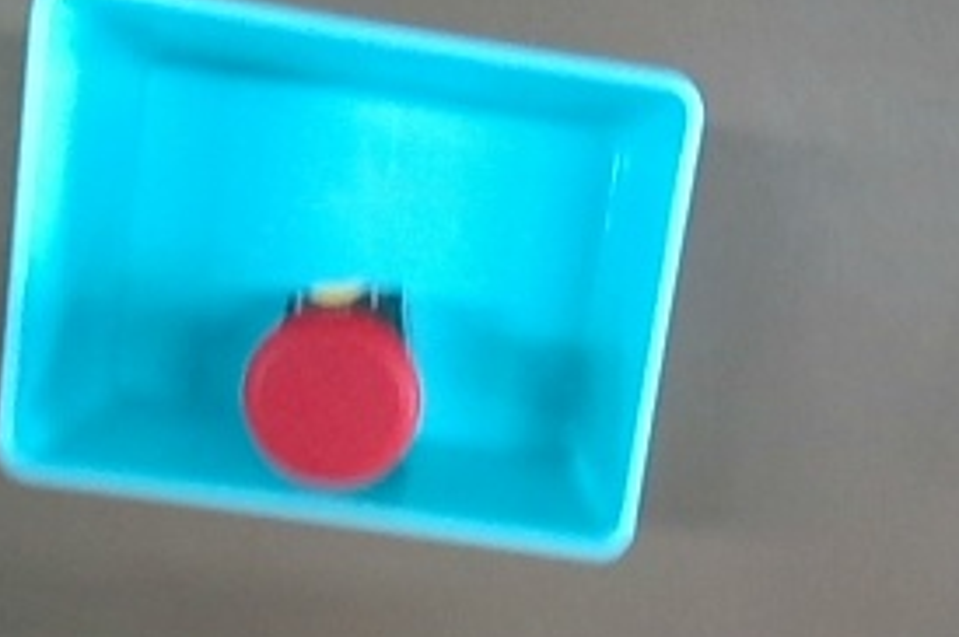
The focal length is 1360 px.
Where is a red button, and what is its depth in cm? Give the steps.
Position in the image: (334, 393)
Edge pixels: (246, 399), (418, 399)
Span in pixels = 418 - 246 = 172 px
True span ≈ 3.7 cm
Depth = focal length · true span / span in pixels = 1360 · 3.7 / 172 = 29.3 cm
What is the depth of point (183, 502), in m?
0.375
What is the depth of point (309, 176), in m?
0.359
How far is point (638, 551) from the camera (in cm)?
38.6
